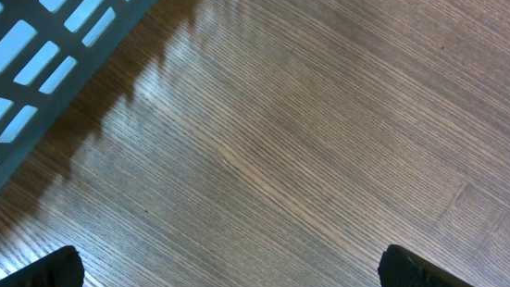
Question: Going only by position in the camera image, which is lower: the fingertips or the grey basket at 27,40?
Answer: the fingertips

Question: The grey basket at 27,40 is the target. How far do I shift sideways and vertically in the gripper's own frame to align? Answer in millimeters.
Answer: left: 95mm, up: 60mm

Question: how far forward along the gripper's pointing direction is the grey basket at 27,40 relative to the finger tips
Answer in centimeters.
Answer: approximately 7.6cm

